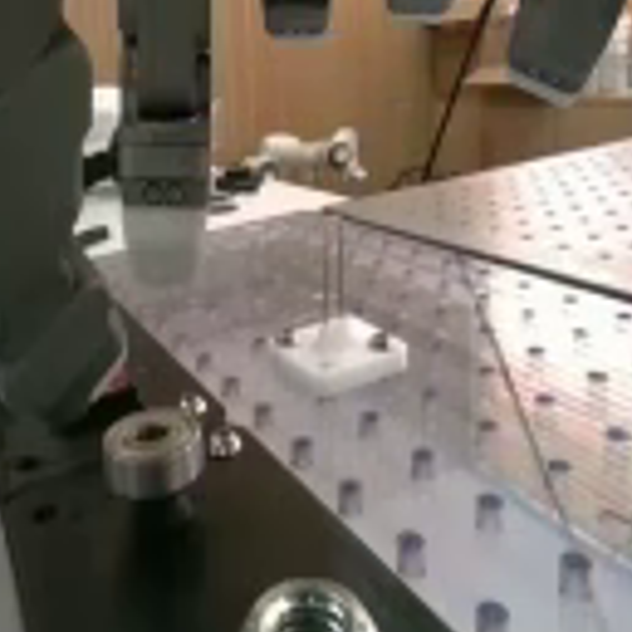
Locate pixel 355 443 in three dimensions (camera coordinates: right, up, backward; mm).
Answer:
(11, -28, -201)

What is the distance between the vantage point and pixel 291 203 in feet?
2.880

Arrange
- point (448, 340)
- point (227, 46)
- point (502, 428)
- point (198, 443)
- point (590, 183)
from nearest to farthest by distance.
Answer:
point (198, 443)
point (502, 428)
point (448, 340)
point (590, 183)
point (227, 46)

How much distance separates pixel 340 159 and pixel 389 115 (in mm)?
547

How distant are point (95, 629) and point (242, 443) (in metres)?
0.066

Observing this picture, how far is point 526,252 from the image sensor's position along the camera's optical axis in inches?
14.31

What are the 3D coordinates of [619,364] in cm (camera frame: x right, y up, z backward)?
(10.1, -1.2, -23.6)

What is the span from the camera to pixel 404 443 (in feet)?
0.655

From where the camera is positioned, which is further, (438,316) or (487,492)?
(438,316)

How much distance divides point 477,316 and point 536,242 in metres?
0.115

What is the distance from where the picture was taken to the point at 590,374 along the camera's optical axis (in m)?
0.232

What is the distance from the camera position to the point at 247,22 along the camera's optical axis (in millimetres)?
2764

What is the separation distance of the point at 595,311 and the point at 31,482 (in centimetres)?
21.8

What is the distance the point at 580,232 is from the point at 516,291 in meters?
0.111

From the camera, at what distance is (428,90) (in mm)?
3390

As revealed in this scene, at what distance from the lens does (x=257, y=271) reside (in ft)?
1.189

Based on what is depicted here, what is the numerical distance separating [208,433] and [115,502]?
34 millimetres

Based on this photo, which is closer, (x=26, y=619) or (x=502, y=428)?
(x=26, y=619)

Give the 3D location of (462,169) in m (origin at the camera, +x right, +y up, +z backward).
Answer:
(0.705, 0.541, -3.307)

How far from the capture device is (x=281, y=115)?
2.922 metres

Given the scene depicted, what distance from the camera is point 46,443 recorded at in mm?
192

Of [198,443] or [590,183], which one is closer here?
[198,443]

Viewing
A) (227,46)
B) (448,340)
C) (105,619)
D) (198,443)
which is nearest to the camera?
(105,619)
